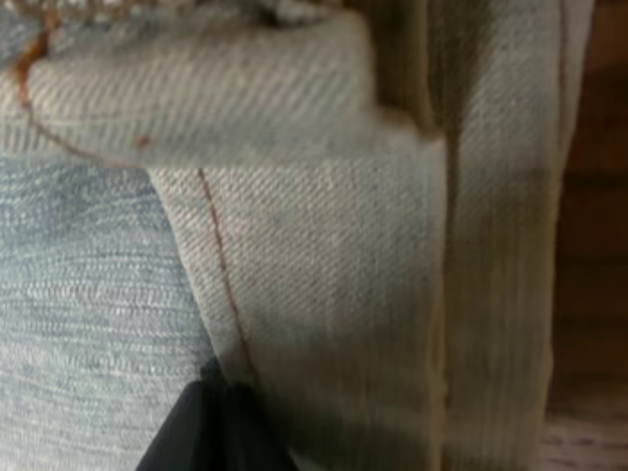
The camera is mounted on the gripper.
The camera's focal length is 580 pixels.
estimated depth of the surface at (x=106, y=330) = 3.6 in
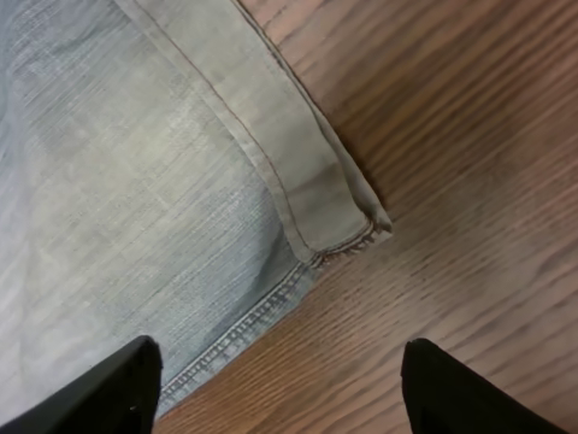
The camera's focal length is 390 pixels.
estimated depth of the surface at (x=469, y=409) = 2.5 in
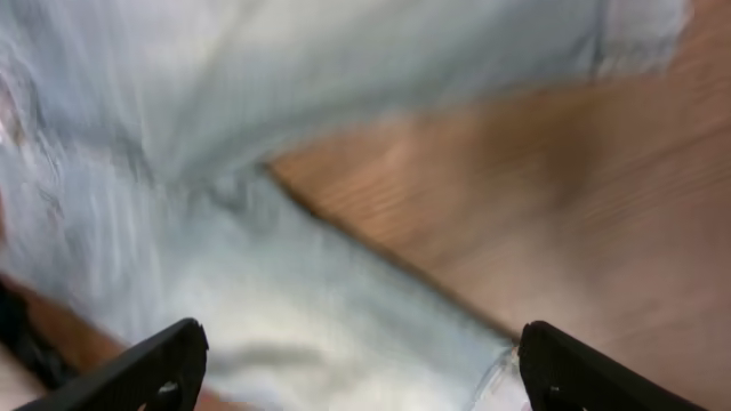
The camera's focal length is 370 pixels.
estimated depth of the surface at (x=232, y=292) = 13.2 in
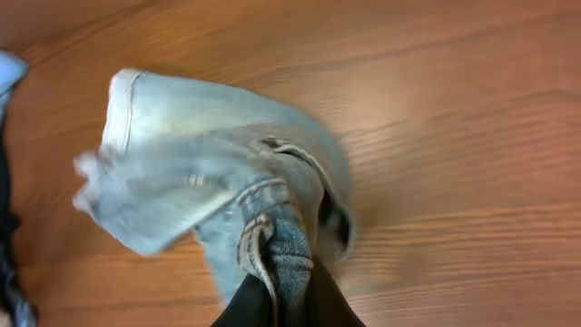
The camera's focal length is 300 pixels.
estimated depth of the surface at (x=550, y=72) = 13.0 in
